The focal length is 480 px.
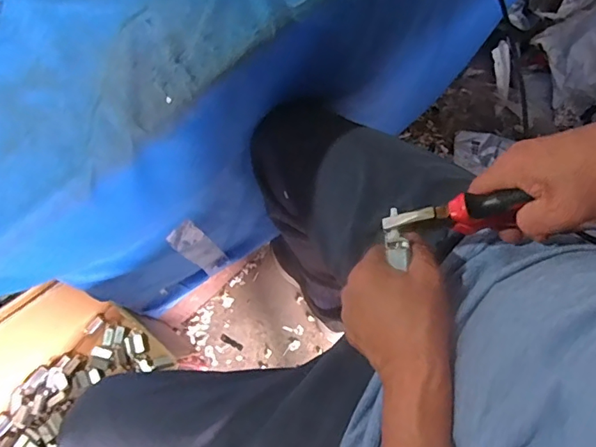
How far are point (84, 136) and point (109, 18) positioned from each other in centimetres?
11.8

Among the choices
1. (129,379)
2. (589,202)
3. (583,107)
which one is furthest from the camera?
(583,107)

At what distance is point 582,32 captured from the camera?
2.931ft

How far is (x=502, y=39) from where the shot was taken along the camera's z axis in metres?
0.96

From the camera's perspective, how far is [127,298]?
0.74 m

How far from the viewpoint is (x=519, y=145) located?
0.32 meters

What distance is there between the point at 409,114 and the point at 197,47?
0.42 meters

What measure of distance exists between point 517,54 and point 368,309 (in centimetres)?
86.1

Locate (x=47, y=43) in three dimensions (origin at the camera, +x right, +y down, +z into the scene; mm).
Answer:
(-217, -159, 444)

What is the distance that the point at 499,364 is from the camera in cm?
27.7

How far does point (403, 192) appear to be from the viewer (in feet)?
1.52

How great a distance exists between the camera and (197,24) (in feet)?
1.43

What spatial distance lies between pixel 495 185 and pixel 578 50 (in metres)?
0.78

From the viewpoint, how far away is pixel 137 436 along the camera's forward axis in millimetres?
454

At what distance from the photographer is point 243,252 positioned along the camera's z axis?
83.4 centimetres

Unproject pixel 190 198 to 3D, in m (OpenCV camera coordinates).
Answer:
(-0.126, -0.031, 0.592)

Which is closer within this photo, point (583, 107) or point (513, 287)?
point (513, 287)

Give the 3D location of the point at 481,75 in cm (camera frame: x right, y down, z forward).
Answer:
(42.3, -34.1, 104.6)

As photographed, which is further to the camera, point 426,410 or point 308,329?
point 308,329

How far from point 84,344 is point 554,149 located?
0.94 m

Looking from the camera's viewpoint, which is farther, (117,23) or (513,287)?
(117,23)

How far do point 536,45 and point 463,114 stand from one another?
20.7 centimetres

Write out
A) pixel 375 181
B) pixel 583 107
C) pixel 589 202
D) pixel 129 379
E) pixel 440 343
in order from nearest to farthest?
1. pixel 589 202
2. pixel 440 343
3. pixel 375 181
4. pixel 129 379
5. pixel 583 107
